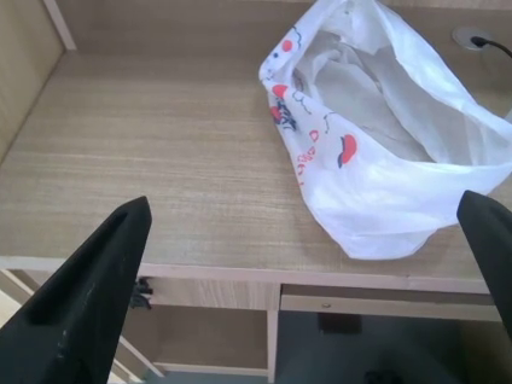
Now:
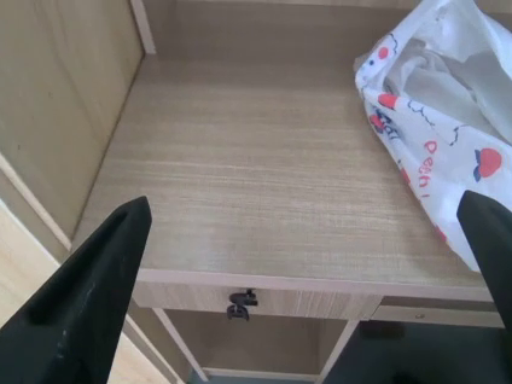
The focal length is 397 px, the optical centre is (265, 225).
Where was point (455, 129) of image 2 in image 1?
[325, 117]
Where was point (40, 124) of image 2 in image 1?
out of view
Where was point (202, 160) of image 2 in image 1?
[104, 152]
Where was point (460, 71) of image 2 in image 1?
[371, 64]
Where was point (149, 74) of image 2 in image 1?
[66, 69]
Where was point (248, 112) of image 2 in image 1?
[157, 106]
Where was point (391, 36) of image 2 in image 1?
[294, 29]
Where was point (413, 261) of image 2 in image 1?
[295, 248]
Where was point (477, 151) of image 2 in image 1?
[342, 138]
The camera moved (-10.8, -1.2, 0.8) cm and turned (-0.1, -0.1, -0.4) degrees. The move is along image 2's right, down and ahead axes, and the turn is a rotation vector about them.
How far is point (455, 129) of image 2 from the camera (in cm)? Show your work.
Match in image 1: (325, 117)
Lens distortion: small
Without the rotation = (325, 117) rotated by (0.1, 0.1, 0.4) degrees = (326, 117)
Disparity in x = 326 - 455 = -129 px
Pixels from centre = 326 - 265 = 61 px
Depth = (focal length * move right - pixels from centre * move ahead) / disparity = (397 * (-10.8) - 61 * 0.8) / (-129) = (-4287.6 - 48.8) / (-129) = -4336.4 / (-129) = 33.6 cm
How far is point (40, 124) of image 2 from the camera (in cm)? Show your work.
Match in image 1: out of view, so can't triangulate
Estimated depth ≈ 31.6 cm
